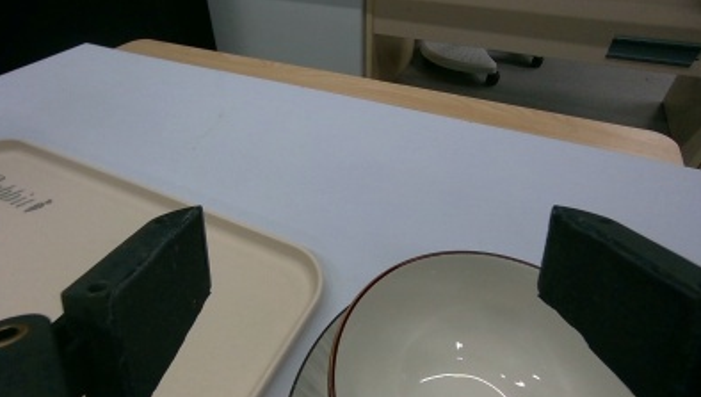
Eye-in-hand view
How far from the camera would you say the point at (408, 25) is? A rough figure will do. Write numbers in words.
one hundred thirty-five centimetres
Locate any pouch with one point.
no pouch visible
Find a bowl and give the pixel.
(459, 360)
